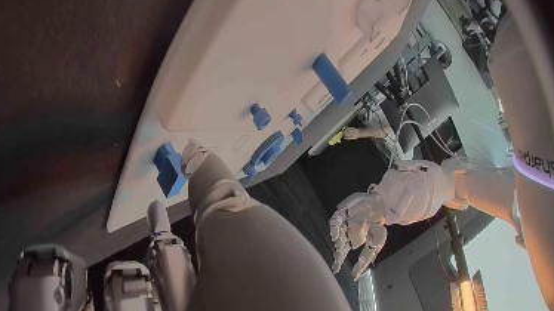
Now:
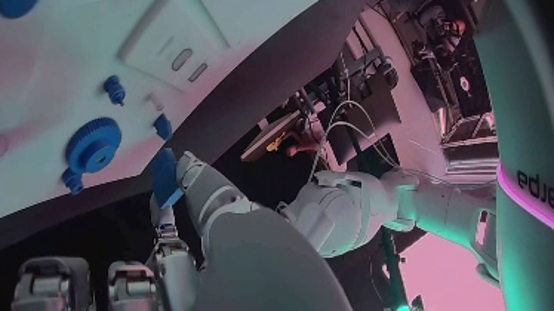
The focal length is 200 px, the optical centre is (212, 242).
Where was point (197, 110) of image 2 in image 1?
[311, 122]
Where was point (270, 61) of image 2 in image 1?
[356, 83]
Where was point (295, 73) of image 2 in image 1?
[368, 83]
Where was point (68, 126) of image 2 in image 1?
[266, 135]
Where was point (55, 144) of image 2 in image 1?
[255, 145]
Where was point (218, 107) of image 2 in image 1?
[321, 118]
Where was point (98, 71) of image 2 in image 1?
[293, 107]
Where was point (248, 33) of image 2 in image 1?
[352, 75]
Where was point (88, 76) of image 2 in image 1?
[289, 109]
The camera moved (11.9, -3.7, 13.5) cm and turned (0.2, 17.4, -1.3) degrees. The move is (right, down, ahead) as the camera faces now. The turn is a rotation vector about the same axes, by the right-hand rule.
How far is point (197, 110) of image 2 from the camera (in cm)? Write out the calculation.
In image 1: (311, 122)
Lens distortion: too large to triangulate
Estimated depth: about 28.5 cm
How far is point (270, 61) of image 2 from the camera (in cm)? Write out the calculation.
In image 1: (356, 83)
Lens distortion: too large to triangulate
Estimated depth: about 26.6 cm
